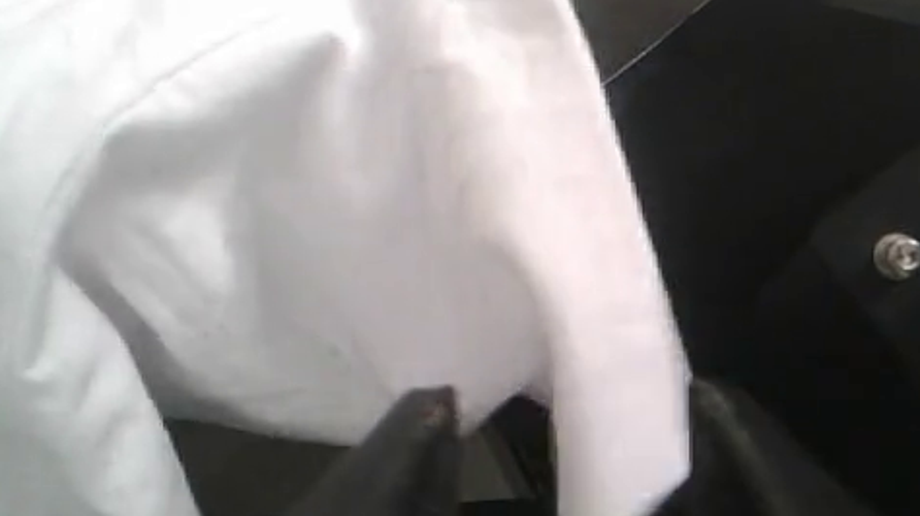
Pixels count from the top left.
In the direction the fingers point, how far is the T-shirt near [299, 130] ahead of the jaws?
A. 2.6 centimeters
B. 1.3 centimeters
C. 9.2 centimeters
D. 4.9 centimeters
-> C
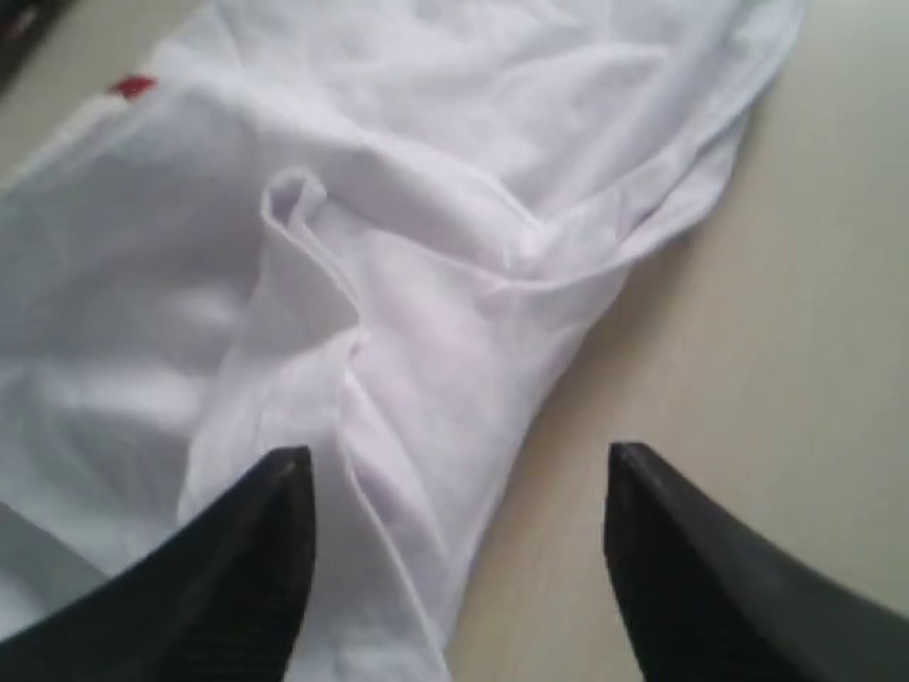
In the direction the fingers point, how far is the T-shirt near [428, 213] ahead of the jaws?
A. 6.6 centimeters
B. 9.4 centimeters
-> B
